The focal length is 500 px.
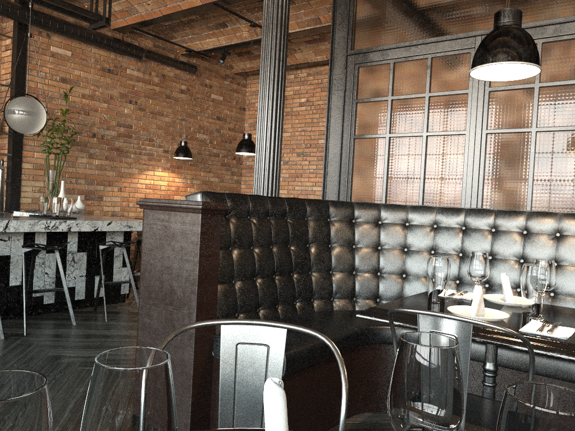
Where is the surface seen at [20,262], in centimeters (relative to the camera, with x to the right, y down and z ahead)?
(-240, 42, 448)

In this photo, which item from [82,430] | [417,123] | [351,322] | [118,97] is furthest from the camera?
[118,97]

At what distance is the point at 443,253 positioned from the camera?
10.6 feet

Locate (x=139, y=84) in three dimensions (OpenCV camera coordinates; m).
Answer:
(-2.21, -1.96, 7.44)

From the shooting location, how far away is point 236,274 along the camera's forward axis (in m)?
2.65

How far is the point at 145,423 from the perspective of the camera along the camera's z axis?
453 mm

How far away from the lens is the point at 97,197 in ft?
22.9

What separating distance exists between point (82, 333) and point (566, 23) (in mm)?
4269

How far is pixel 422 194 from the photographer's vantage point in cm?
384

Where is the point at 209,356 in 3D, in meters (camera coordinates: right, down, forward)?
(-0.38, 0.69, 2.44)

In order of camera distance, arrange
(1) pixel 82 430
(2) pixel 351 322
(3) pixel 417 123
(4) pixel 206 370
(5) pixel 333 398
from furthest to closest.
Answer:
(3) pixel 417 123, (2) pixel 351 322, (5) pixel 333 398, (4) pixel 206 370, (1) pixel 82 430

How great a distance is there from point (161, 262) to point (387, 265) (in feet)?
5.04

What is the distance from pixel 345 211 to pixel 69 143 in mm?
4442

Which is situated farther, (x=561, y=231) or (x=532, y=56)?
(x=561, y=231)

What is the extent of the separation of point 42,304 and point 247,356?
4069 mm

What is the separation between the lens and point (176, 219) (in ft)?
8.02

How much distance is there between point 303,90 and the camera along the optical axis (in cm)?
860

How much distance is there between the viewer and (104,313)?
486cm

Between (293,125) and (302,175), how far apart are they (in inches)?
35.5

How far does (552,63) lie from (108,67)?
18.9 ft

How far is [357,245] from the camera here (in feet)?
11.0

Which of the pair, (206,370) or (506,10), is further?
(206,370)
